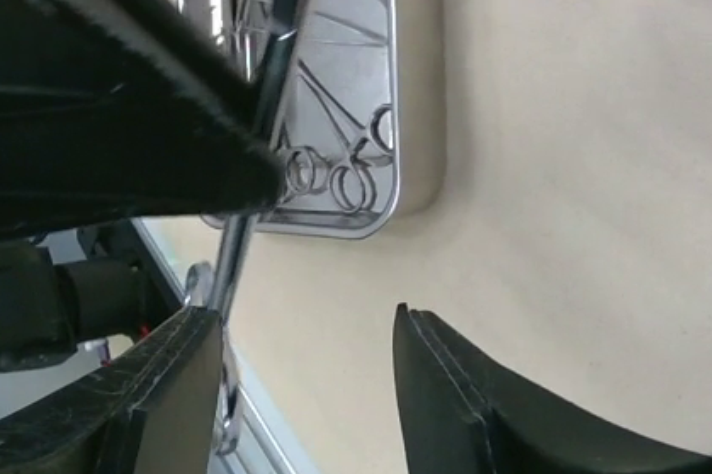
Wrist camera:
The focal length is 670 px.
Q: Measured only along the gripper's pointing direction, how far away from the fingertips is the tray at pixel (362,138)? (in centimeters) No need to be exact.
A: 18
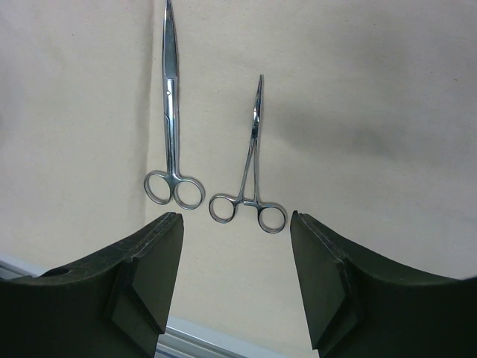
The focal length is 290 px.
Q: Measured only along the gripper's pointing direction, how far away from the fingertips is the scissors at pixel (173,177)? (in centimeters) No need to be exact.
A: 7
